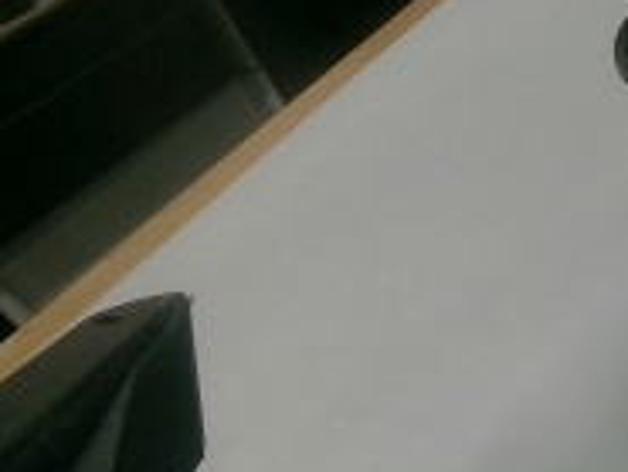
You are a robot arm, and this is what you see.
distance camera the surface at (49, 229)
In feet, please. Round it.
around 5 feet
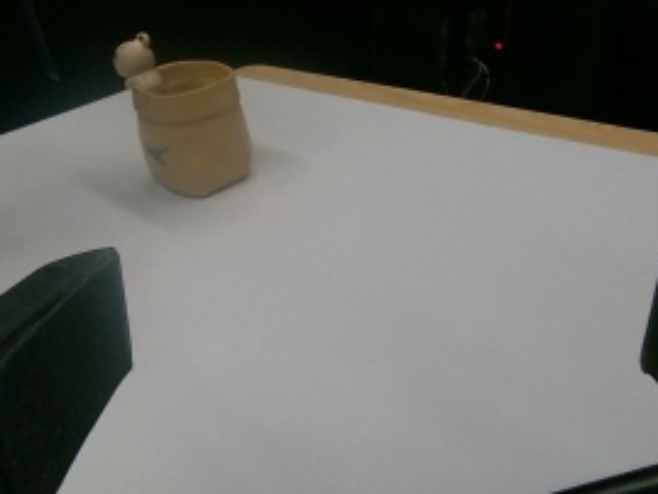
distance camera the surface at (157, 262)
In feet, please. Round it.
around 1 foot
